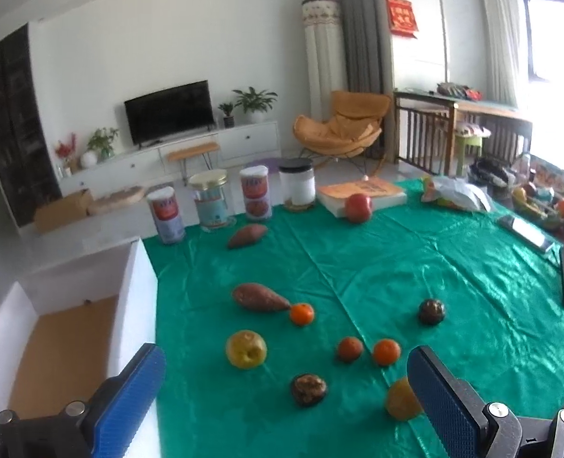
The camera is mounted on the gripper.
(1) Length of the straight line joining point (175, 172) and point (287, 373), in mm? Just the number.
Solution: 2776
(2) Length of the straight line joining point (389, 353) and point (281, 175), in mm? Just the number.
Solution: 495
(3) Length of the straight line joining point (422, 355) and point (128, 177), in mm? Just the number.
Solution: 3058
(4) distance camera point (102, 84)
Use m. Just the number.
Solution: 2.338
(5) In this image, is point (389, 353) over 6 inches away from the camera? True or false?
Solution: True.
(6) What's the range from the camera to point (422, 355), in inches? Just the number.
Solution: 3.6
